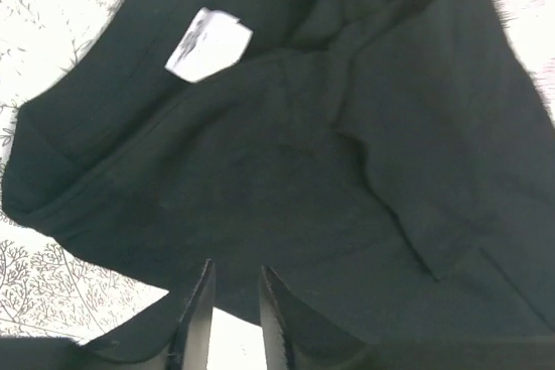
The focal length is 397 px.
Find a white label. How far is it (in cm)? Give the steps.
Location: (208, 44)
Opposite edges: (189, 82), (231, 15)
Size in the image = sqrt((231 - 189)**2 + (82 - 15)**2) = 79 px
Physical size ~ 3.6 cm
Depth = focal length * physical size / size in the image = 397 * 3.6 / 79 = 18.1 cm
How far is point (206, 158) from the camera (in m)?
0.194
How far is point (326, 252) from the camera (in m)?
0.251
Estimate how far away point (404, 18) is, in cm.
21.1
